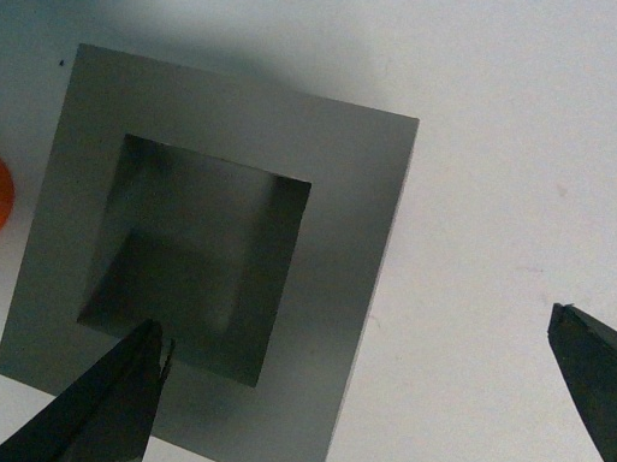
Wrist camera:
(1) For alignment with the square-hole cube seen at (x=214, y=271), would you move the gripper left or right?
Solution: left
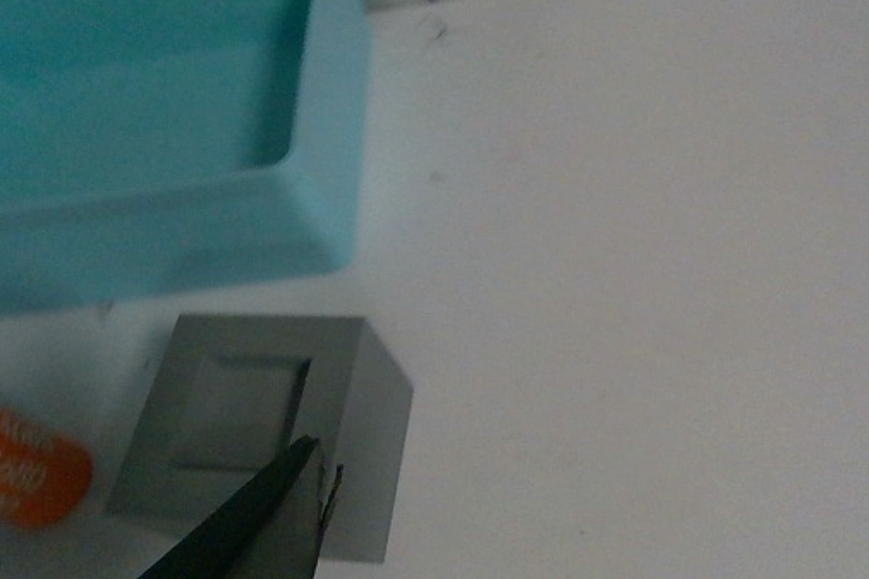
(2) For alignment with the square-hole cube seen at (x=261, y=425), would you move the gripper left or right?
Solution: left
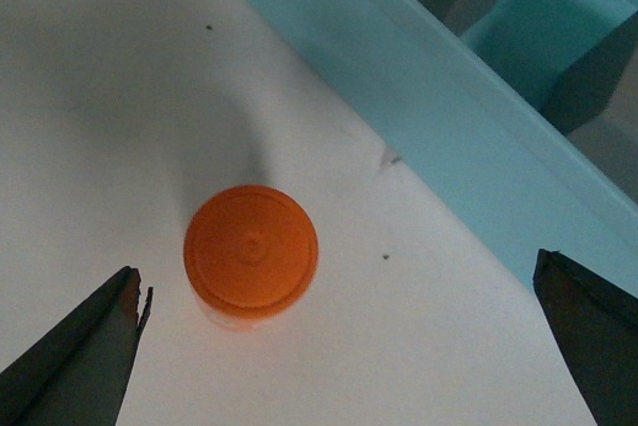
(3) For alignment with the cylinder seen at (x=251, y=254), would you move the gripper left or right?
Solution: left
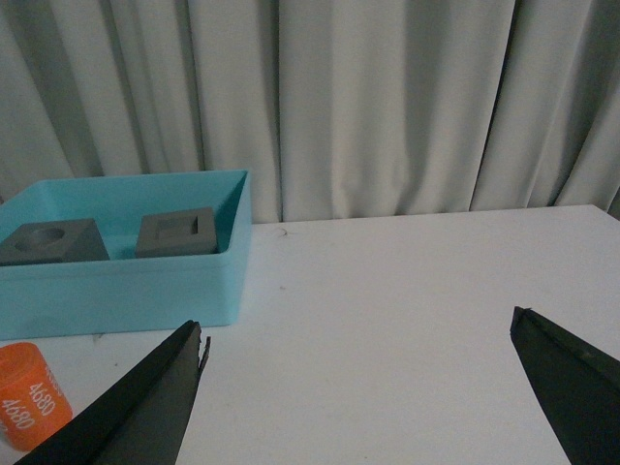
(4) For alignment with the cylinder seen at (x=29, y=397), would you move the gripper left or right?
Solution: left
